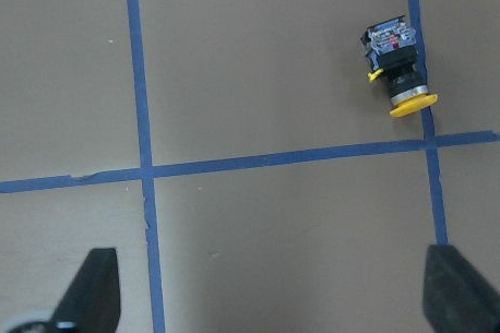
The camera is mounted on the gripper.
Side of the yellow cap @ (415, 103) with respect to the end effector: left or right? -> right
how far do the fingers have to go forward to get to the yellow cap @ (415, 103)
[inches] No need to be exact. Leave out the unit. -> 10
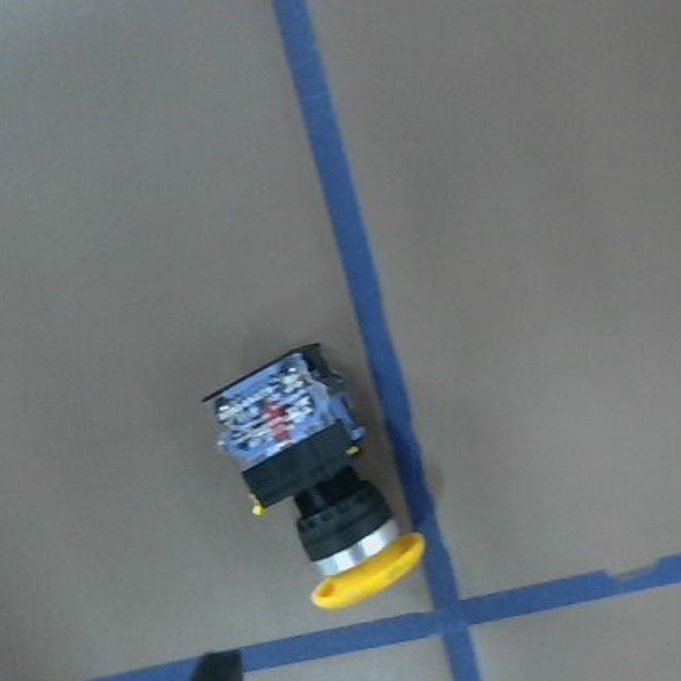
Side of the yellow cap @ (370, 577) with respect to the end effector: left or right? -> left
